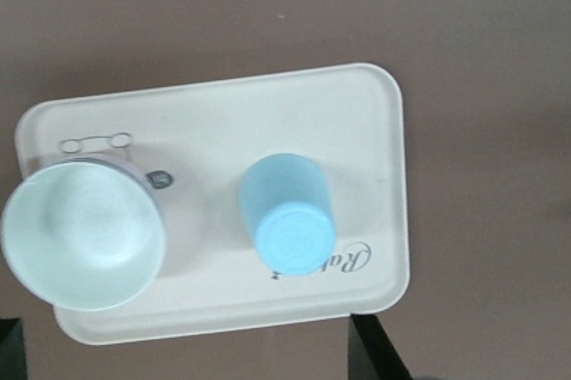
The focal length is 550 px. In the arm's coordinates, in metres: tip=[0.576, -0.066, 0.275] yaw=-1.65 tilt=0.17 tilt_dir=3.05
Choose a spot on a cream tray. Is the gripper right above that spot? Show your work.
Cream tray: at (191, 114)
Spot straight below the gripper: (211, 107)
Offset right in the image ~ -0.016 m
Offset up in the image ~ -0.005 m
Image right, in the arm's axes = (cos(yaw), sin(yaw)) = (cos(-1.65), sin(-1.65)) = (-0.079, -0.997)
Image up, in the arm's axes = (-sin(yaw), cos(yaw)) = (0.997, -0.079)
Move = offset right * image right + offset up * image up = -0.016 * (-0.079, -0.997) + (-0.005) * (0.997, -0.079) = (-0.004, 0.016) m
Goal = tip + move = (0.576, -0.066) + (-0.004, 0.016) = (0.572, -0.050) m
Length of the move = sqrt((-0.004)**2 + 0.016**2) = 0.016 m
Lined up (within 0.02 m)? 0.016 < 0.02, so yes
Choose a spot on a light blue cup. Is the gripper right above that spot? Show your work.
Light blue cup: at (287, 213)
Spot straight below the gripper: (211, 107)
Offset right in the image ~ 0.051 m
Offset up in the image ~ -0.052 m
Image right, in the arm's axes = (cos(yaw), sin(yaw)) = (cos(-1.65), sin(-1.65)) = (-0.079, -0.997)
Image up, in the arm's axes = (-sin(yaw), cos(yaw)) = (0.997, -0.079)
Move = offset right * image right + offset up * image up = 0.051 * (-0.079, -0.997) + (-0.052) * (0.997, -0.079) = (-0.056, -0.047) m
Goal = tip + move = (0.576, -0.066) + (-0.056, -0.047) = (0.520, -0.113) m
Length of the move = sqrt((-0.056)**2 + (-0.047)**2) = 0.073 m
Lined up (within 0.02 m)? 0.073 >= 0.02, so no
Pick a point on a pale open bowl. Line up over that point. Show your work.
Pale open bowl: at (82, 235)
Spot straight below the gripper: (211, 107)
Offset right in the image ~ -0.106 m
Offset up in the image ~ -0.100 m
Image right, in the arm's axes = (cos(yaw), sin(yaw)) = (cos(-1.65), sin(-1.65)) = (-0.079, -0.997)
Image up, in the arm's axes = (-sin(yaw), cos(yaw)) = (0.997, -0.079)
Move = offset right * image right + offset up * image up = -0.106 * (-0.079, -0.997) + (-0.100) * (0.997, -0.079) = (-0.091, 0.114) m
Goal = tip + move = (0.576, -0.066) + (-0.091, 0.114) = (0.485, 0.048) m
Length of the move = sqrt((-0.091)**2 + 0.114**2) = 0.146 m
Already lined up (within 0.02 m)? 0.146 >= 0.02, so no
